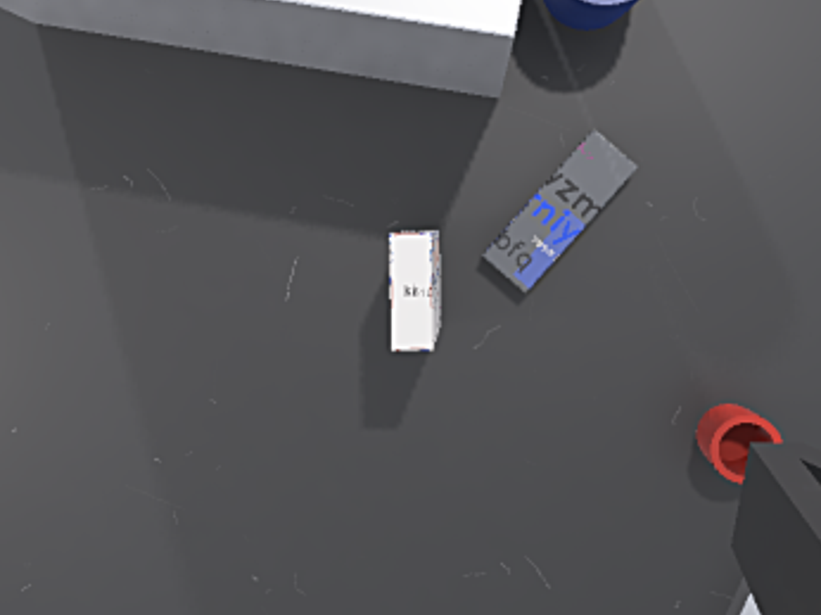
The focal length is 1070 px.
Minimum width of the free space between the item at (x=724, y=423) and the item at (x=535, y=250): 11 cm
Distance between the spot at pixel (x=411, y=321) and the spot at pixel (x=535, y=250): 11 cm
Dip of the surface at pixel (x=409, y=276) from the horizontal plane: 0 degrees
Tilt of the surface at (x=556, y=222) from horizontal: 0 degrees
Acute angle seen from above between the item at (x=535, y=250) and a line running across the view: 49 degrees
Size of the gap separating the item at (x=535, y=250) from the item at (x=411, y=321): 2 cm
